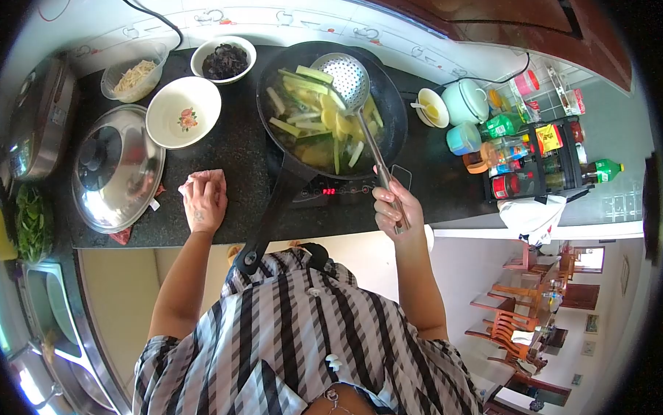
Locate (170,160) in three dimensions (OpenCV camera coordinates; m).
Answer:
(-0.386, -0.116, 0.431)

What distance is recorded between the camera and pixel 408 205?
1.191 feet

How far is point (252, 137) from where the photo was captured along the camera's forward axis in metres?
0.512

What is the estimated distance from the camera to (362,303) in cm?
24.9

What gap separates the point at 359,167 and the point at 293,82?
0.244 meters

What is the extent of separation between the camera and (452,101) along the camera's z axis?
0.714m

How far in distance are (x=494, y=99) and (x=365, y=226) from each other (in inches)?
34.62

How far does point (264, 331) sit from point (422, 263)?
285 millimetres

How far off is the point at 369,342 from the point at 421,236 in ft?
0.747

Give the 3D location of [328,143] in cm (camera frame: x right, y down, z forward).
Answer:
(-0.5, -13.9, 47.7)

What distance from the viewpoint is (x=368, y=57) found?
48.0 cm

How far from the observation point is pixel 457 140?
0.717 m

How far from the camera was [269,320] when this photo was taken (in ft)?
0.651

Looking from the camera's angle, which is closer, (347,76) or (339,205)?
(347,76)

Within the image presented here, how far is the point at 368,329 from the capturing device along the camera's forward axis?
21.2 cm

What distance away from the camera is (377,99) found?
1.758ft

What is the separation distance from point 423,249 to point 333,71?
430 mm

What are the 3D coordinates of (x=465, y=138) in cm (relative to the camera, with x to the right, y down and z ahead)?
(48.2, -24.4, 67.3)

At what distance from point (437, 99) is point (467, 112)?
139 mm
